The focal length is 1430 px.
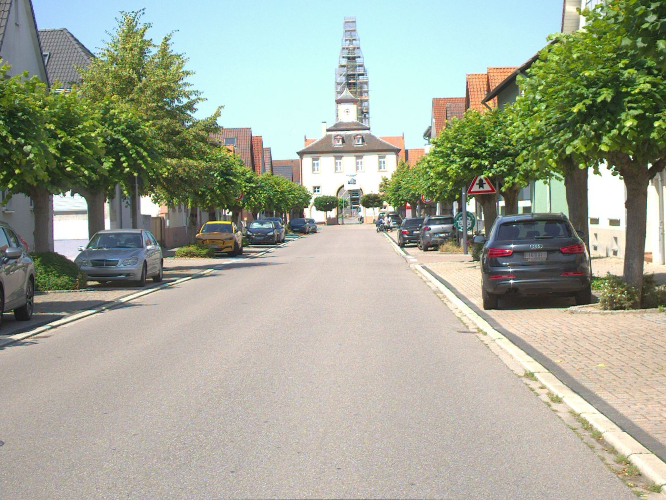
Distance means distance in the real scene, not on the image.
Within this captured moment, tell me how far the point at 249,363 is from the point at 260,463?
6.34m

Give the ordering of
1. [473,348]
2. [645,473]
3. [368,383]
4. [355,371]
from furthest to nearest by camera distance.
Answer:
[473,348]
[355,371]
[368,383]
[645,473]

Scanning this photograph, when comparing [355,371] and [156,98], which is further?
[156,98]

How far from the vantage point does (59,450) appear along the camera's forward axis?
9498mm

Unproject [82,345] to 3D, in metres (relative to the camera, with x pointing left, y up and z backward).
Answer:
(3.27, -1.23, -18.64)

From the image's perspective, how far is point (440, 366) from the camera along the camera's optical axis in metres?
15.0

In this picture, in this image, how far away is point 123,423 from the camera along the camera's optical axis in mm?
10607

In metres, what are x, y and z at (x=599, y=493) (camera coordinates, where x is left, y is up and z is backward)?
(-1.52, -1.37, -8.11)

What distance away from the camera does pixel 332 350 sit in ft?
55.2

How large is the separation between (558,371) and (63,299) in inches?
662

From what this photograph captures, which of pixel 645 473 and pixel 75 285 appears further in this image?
pixel 75 285

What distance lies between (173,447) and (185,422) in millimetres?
1195

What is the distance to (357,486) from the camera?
8.12m

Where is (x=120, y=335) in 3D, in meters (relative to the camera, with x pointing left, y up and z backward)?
(3.01, -1.20, -20.27)

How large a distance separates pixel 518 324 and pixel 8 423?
10958 mm

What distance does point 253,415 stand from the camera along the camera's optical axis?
36.0 feet

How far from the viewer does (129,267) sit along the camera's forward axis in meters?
34.2

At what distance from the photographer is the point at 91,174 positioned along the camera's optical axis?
3270cm

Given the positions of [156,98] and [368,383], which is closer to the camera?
[368,383]

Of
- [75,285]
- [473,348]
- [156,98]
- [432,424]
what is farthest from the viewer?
[156,98]

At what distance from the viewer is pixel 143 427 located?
10.3 meters

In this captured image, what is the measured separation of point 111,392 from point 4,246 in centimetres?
1052

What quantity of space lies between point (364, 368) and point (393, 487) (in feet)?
21.3
